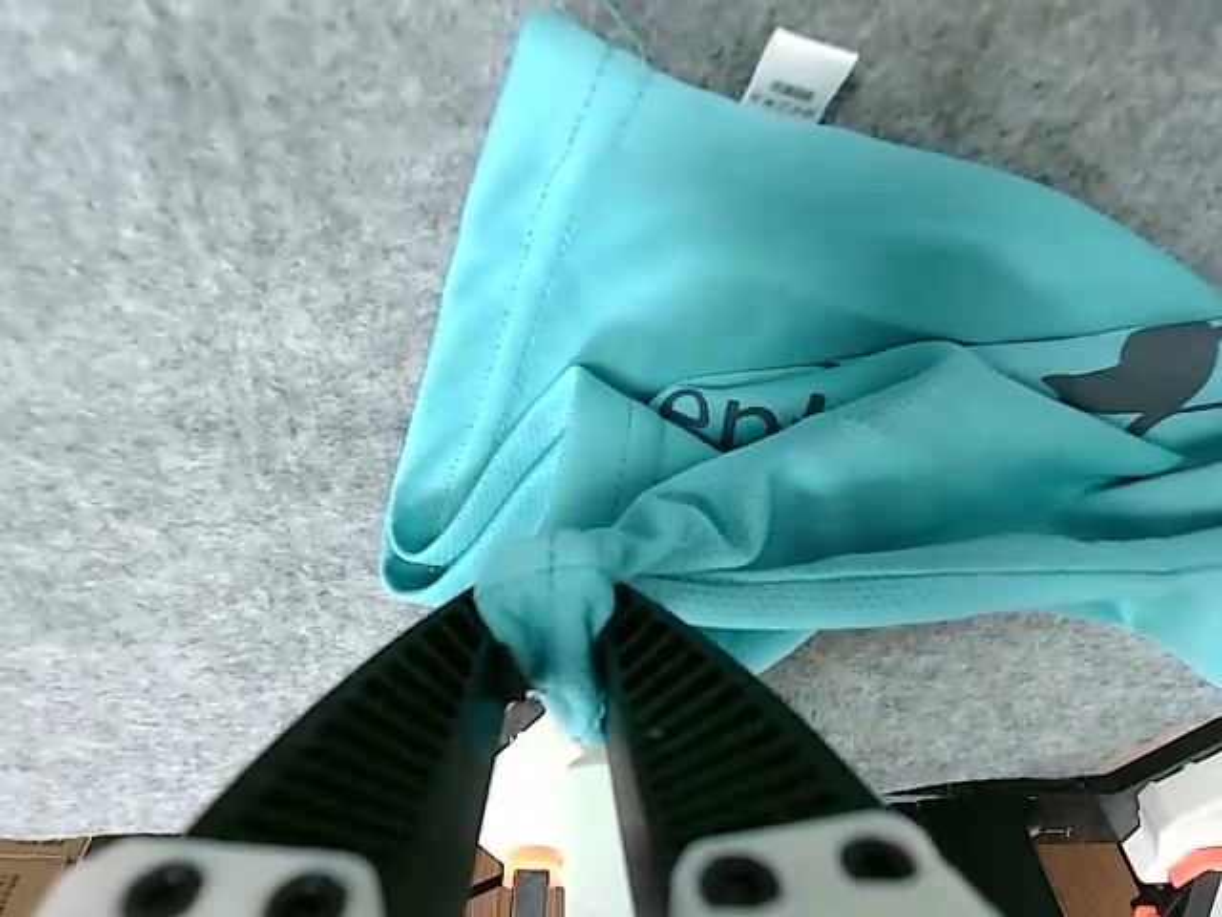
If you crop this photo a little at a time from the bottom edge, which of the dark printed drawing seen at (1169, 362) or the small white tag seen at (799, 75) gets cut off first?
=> the dark printed drawing
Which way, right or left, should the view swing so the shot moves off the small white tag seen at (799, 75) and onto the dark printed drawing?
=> right
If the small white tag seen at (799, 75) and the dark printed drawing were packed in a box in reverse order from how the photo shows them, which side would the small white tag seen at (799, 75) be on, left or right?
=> right
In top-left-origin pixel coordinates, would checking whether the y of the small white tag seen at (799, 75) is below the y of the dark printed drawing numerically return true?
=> yes
